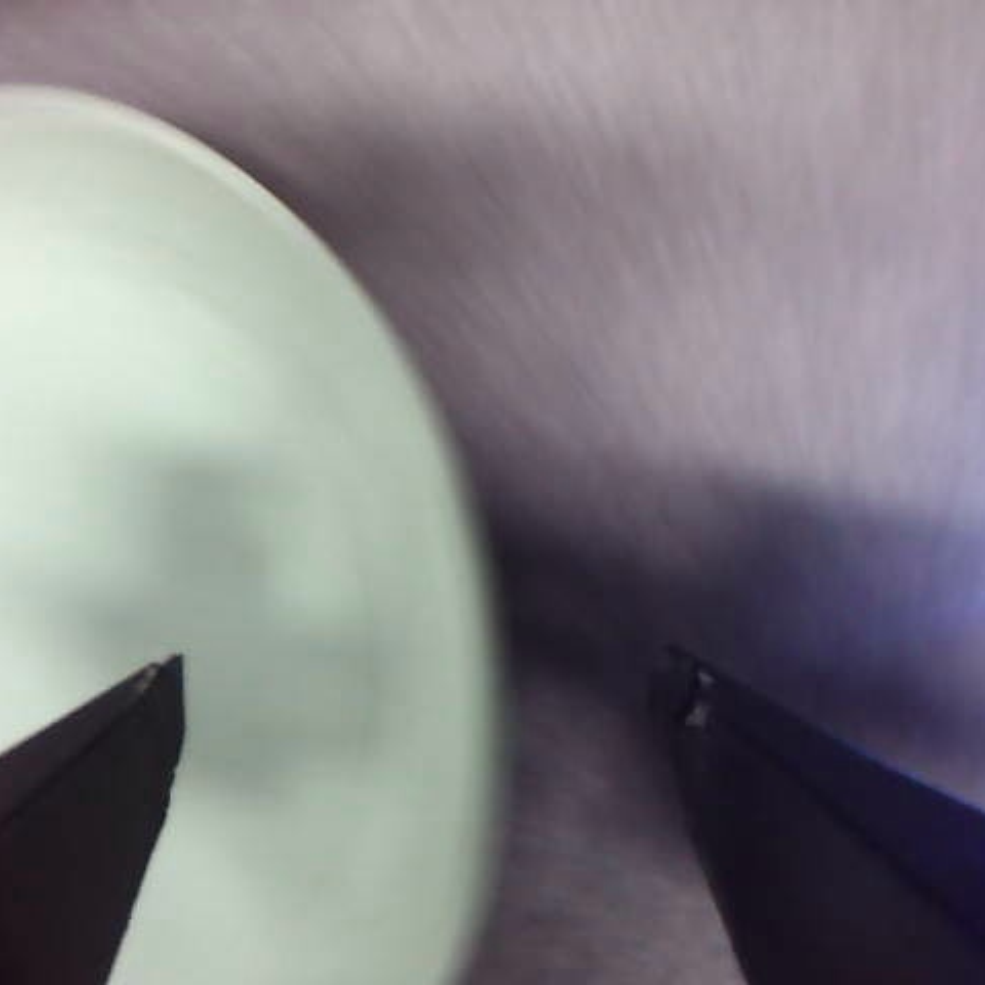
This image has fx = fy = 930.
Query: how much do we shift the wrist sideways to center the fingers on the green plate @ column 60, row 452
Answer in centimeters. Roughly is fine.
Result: left 7
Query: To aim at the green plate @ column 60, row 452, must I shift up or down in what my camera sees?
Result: up
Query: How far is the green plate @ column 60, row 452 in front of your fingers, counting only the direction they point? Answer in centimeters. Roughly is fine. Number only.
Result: 6
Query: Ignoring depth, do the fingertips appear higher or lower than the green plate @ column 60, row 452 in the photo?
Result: lower
